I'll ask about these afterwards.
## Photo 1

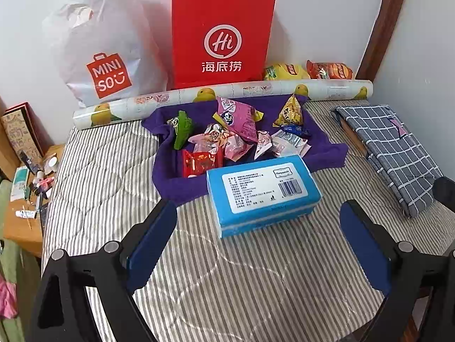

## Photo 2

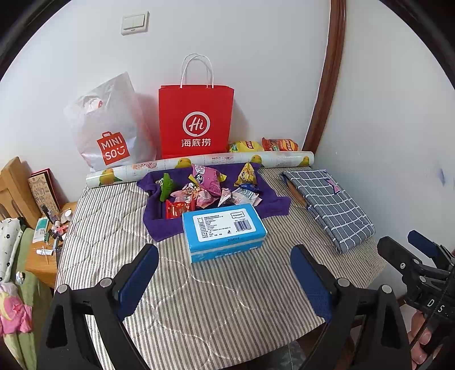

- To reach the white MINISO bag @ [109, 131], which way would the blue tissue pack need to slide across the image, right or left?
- Left
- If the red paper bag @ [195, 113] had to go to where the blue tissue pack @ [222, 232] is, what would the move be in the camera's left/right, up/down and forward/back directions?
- 8 cm to the right, then 31 cm down, then 15 cm back
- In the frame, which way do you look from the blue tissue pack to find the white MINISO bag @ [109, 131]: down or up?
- Up
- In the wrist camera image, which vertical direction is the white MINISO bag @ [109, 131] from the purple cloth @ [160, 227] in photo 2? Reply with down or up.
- Up
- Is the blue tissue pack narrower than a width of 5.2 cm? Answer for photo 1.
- No
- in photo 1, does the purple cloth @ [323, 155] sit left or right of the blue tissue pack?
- Right
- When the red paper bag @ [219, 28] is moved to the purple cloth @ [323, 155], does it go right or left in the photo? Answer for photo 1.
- Right
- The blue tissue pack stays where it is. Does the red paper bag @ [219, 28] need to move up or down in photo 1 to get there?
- Down
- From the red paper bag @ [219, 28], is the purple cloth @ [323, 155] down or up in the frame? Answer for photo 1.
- Down
